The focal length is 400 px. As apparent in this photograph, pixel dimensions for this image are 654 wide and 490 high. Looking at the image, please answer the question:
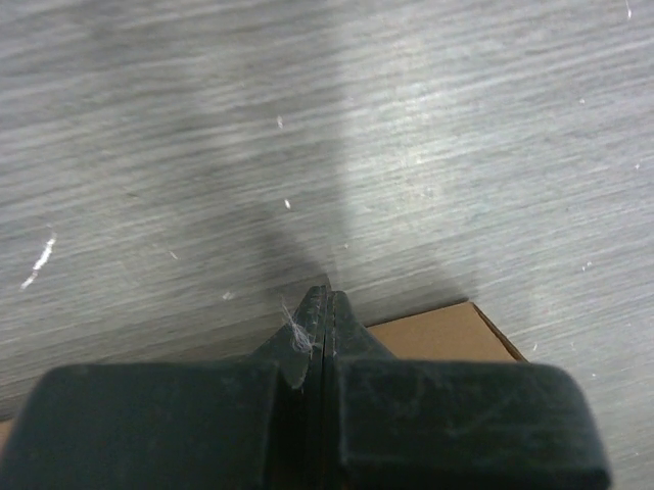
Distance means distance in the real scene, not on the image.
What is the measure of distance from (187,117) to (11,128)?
0.154ft

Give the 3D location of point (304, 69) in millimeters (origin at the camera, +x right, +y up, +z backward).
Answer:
(-7, 52, -117)

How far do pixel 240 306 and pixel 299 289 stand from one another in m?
0.023

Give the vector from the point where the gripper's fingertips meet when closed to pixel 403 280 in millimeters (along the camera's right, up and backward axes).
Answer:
(33, 4, -12)

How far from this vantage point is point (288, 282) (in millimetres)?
151

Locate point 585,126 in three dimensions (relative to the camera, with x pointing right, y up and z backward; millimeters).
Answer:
(93, 44, -144)

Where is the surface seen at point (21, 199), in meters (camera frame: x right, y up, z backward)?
(-0.092, 0.014, -0.119)

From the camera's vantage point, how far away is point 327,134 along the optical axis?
0.417 feet

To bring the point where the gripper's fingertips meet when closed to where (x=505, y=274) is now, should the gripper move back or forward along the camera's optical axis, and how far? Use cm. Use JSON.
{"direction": "forward", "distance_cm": 2.1}

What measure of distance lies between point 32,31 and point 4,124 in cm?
2.6

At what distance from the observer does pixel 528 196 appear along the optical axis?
154mm

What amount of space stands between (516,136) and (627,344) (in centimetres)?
15.1

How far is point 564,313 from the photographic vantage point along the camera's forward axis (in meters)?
0.191

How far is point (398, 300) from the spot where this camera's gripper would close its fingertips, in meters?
0.036

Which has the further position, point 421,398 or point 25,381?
point 25,381

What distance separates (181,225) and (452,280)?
0.355 feet

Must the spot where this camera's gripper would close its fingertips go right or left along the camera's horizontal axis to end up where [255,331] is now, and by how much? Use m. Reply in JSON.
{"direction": "left", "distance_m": 0.026}

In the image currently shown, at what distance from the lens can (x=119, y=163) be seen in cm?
11.9

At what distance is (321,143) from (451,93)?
0.045m

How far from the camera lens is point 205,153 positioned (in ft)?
0.402

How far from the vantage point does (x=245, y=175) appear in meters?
0.128

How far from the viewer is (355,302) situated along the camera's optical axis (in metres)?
0.162

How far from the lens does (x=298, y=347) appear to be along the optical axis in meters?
0.089

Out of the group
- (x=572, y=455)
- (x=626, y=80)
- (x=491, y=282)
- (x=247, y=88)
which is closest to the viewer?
(x=572, y=455)

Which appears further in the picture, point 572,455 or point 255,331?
point 255,331

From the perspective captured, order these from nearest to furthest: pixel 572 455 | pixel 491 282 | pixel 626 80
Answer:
pixel 572 455, pixel 626 80, pixel 491 282

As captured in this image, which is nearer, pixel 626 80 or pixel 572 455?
pixel 572 455
